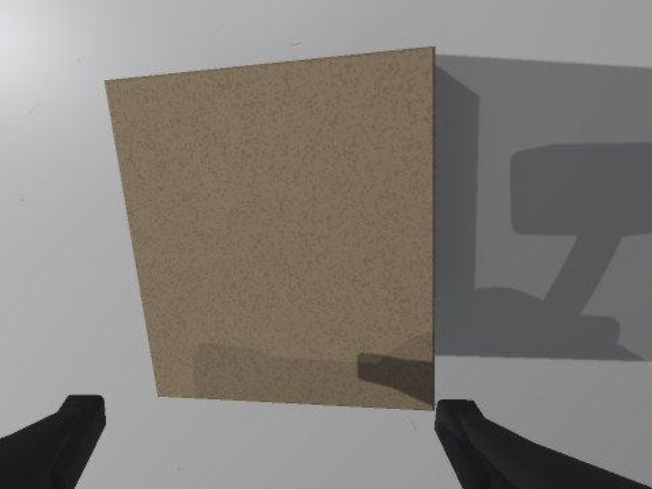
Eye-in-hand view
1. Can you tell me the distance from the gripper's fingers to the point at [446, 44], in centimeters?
about 18.1 cm
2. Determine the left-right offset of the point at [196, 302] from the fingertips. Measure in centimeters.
2.6 cm left
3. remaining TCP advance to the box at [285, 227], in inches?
about 1.9 in
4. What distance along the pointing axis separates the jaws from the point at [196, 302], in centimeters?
about 5.5 cm
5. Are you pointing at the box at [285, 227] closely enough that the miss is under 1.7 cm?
no
